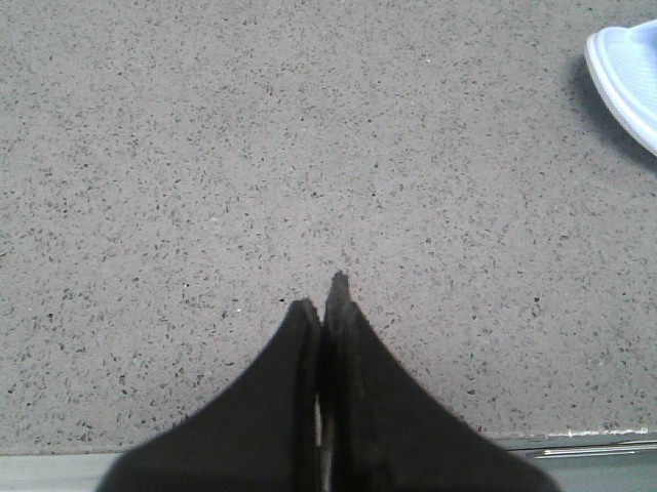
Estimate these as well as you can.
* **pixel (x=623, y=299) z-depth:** 25.5 cm
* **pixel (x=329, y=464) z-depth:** 10.3 cm
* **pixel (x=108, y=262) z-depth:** 26.2 cm
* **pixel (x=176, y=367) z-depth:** 23.7 cm
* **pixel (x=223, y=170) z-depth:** 28.9 cm
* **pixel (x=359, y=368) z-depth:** 8.7 cm
